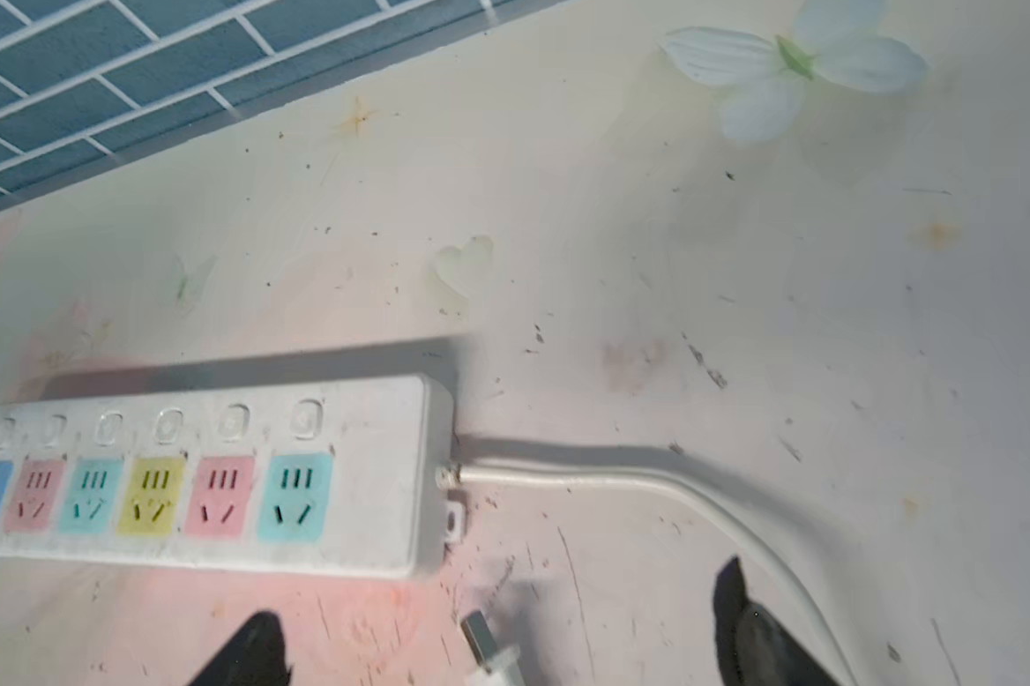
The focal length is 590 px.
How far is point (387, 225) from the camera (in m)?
0.346
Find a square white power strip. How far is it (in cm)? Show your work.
Location: (285, 480)
Endpoints: (188, 391), (200, 567)
Apparent size = sqrt((200 - 188)**2 + (567 - 391)**2) = 176 px
Actual size ~ 8.2 cm
Distance from the camera = focal length * actual size / apparent size = 590 * 8.2 / 176 = 27.5 cm
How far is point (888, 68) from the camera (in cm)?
27.5
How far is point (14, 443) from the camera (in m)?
0.345
